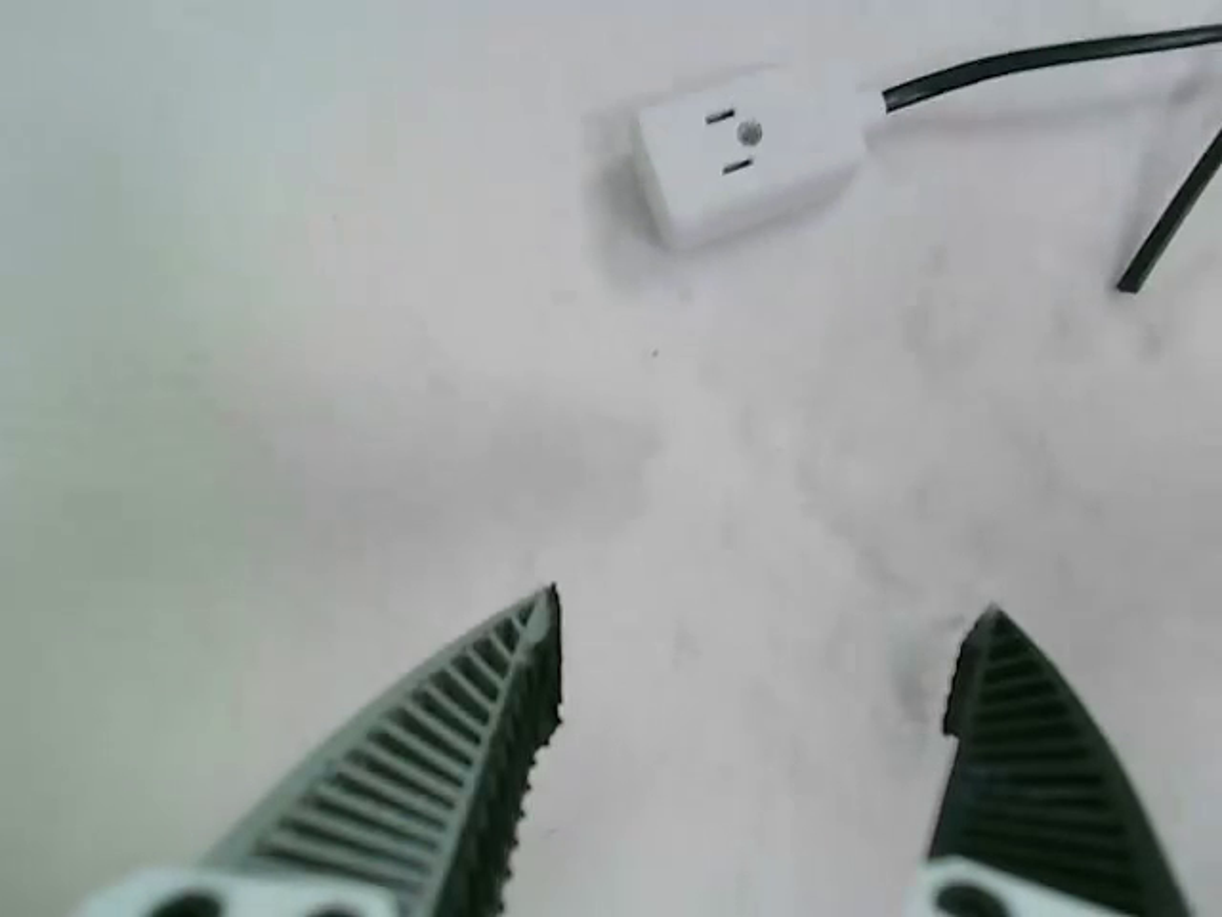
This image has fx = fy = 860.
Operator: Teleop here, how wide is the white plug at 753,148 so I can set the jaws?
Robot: 1.3 inches
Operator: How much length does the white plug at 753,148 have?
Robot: 2.5 inches
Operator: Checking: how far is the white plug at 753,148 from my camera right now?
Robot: 7.6 inches
